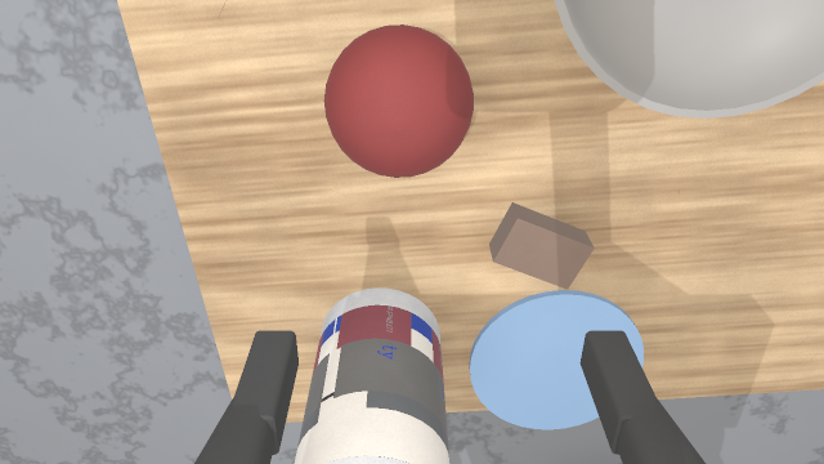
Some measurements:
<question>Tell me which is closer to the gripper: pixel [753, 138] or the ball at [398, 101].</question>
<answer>The ball at [398, 101]</answer>
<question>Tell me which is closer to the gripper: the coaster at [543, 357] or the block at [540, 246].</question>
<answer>The block</answer>
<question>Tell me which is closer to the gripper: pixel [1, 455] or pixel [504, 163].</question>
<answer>Pixel [504, 163]</answer>
